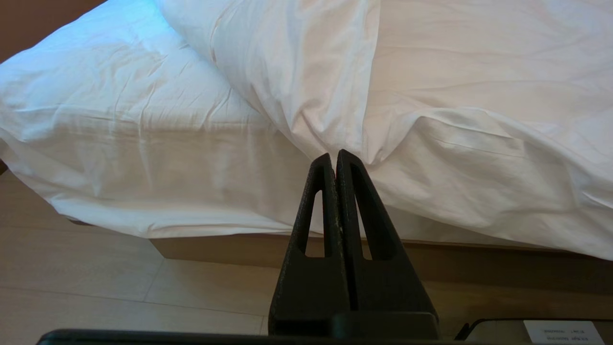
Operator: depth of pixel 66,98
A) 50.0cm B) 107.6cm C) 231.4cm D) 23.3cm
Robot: A
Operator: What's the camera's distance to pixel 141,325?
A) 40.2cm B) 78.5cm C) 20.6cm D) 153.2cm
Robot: B
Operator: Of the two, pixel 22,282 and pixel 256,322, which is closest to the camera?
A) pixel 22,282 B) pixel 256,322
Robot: B
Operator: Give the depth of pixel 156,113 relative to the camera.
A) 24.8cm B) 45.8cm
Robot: B
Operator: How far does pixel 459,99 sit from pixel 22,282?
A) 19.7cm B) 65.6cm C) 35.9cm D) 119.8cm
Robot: D
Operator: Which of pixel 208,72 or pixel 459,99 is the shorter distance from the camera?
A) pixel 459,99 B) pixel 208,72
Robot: A
